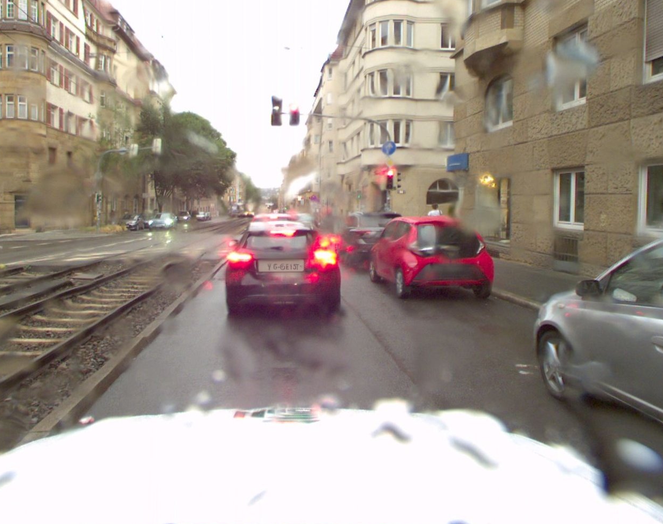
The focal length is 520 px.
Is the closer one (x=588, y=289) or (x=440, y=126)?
(x=588, y=289)

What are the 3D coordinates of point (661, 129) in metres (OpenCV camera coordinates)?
(5.66, -2.33, 9.64)

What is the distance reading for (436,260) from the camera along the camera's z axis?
30.7 feet

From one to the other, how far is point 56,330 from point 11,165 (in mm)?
30843

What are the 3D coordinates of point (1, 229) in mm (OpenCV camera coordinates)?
(-19659, -1870, 28592)

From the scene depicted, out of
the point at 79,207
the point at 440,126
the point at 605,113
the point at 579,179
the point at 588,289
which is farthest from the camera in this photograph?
the point at 79,207

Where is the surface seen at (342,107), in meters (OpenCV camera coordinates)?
(0.78, -14.31, 47.72)

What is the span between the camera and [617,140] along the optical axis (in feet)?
35.4

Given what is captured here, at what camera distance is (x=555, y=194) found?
13.3 m

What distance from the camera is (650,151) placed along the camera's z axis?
32.4 ft

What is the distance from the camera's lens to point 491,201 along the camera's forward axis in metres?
17.8

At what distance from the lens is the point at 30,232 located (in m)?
33.1

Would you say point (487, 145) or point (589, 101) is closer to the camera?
point (589, 101)

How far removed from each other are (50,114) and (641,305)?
3978 cm

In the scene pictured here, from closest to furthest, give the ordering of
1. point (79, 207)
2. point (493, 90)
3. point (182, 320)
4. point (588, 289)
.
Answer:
point (588, 289)
point (182, 320)
point (493, 90)
point (79, 207)

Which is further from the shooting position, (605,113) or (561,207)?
(561,207)

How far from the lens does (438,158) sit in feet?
114

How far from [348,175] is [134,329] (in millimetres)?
40362

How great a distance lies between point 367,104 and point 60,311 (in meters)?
29.5

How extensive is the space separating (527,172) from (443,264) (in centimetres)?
642

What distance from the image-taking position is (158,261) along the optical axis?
53.8 ft

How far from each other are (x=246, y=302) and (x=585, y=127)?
8617 mm

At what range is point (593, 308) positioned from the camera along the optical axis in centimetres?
409
